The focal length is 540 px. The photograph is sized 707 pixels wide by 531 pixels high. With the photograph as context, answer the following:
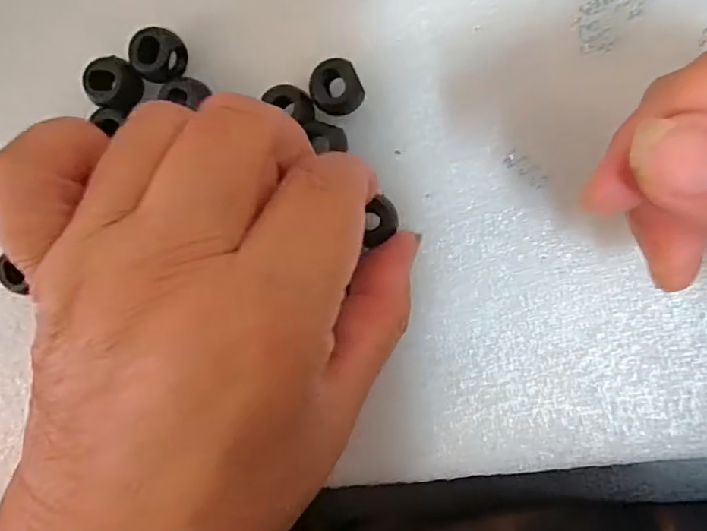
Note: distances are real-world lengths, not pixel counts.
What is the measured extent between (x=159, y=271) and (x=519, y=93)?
122mm

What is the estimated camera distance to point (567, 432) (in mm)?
180

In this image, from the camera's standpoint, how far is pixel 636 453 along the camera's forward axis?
0.176 meters

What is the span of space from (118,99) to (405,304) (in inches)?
4.68

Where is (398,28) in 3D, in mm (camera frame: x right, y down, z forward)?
(15, -80, 177)

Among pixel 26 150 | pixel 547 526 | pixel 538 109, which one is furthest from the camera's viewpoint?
pixel 547 526

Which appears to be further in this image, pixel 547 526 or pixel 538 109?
pixel 547 526

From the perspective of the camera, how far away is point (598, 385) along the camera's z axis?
177mm

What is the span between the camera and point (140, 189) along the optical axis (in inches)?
4.78

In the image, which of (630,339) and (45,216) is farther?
(630,339)

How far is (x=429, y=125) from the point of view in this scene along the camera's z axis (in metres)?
0.179

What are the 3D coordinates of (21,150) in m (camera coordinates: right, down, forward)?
(-0.071, -0.025, 0.124)

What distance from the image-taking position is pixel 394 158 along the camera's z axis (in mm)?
182

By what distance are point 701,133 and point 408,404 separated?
0.426ft

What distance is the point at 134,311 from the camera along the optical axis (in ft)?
0.373

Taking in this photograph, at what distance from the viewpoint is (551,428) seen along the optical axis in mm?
181

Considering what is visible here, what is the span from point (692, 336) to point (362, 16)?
0.506 feet

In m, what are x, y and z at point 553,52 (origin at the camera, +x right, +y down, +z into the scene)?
(0.065, -0.069, 0.165)

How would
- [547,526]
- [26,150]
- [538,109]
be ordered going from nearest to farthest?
[26,150] < [538,109] < [547,526]

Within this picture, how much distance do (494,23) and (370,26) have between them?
0.042 meters

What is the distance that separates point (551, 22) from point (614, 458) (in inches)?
5.78

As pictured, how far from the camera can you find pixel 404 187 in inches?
7.17

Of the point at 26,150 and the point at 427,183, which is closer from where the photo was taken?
the point at 26,150
